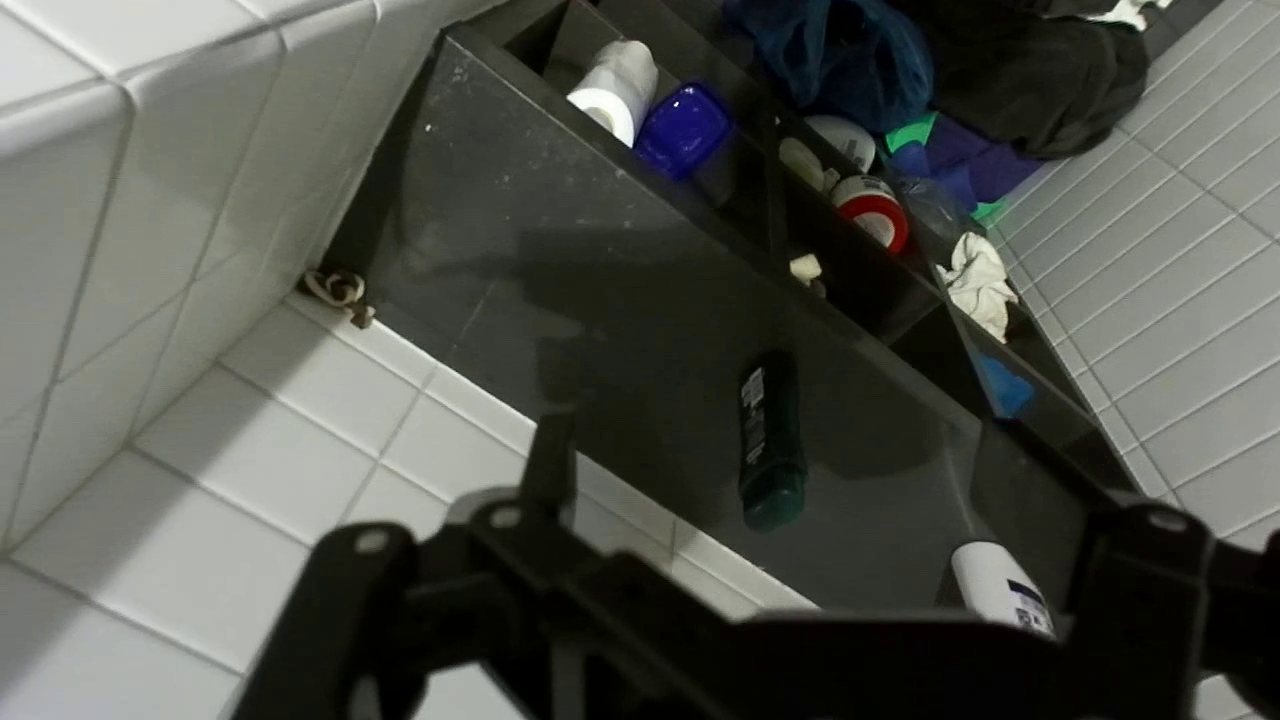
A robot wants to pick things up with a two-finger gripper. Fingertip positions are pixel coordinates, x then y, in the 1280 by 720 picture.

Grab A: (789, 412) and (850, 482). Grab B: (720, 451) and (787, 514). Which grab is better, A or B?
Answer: B

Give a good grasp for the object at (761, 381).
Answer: [[712, 501], [840, 440]]

